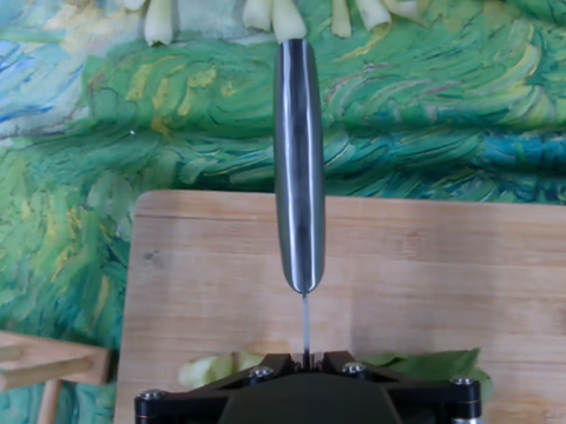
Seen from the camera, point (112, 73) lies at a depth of 14 inches.
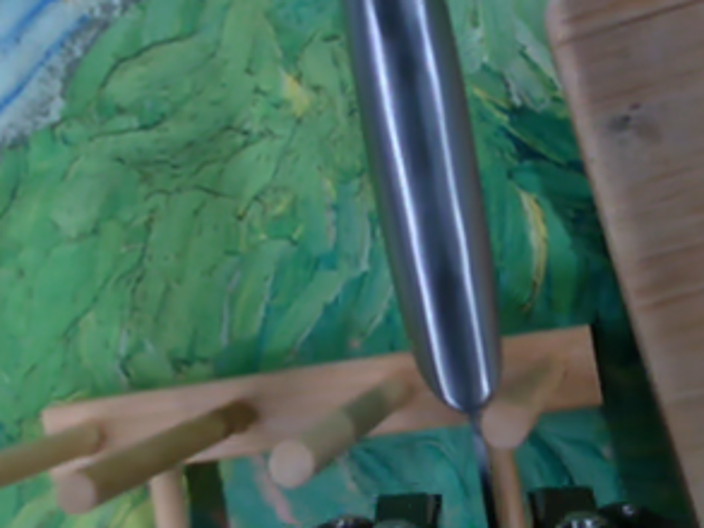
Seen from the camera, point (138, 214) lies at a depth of 13 inches.
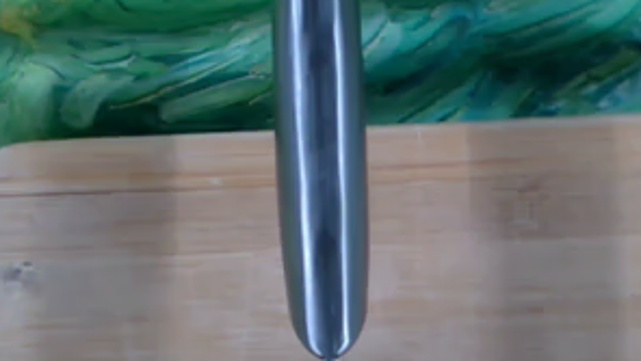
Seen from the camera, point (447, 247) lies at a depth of 12 inches.
